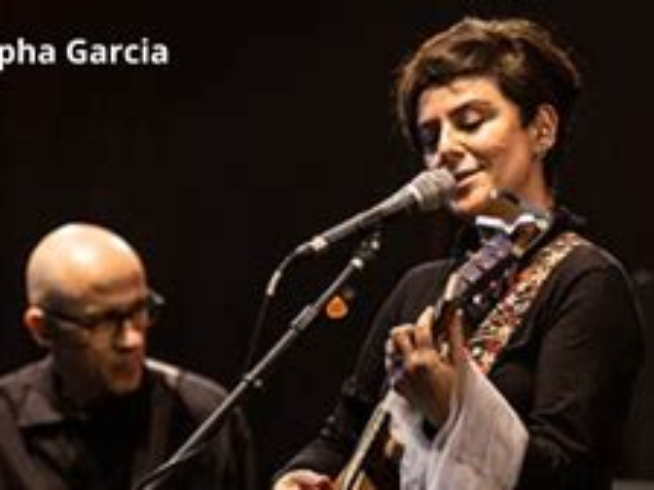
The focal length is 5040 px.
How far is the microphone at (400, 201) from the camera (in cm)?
635.1
